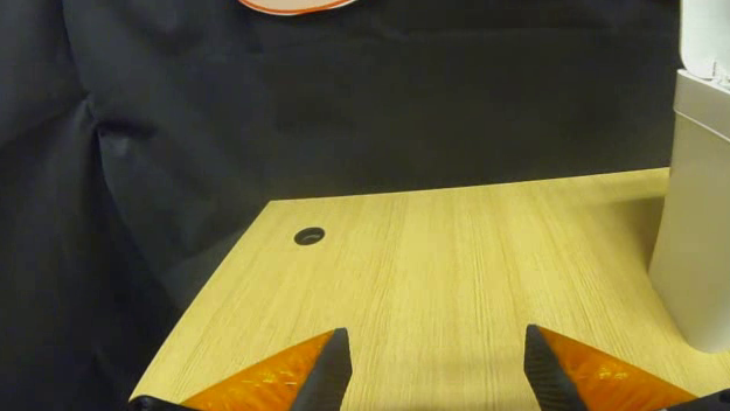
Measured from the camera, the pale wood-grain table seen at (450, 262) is 50 cm away.
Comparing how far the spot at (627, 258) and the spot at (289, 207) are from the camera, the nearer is the spot at (627, 258).
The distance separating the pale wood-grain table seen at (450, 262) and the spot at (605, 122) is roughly 36 cm.
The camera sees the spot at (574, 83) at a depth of 47 cm.
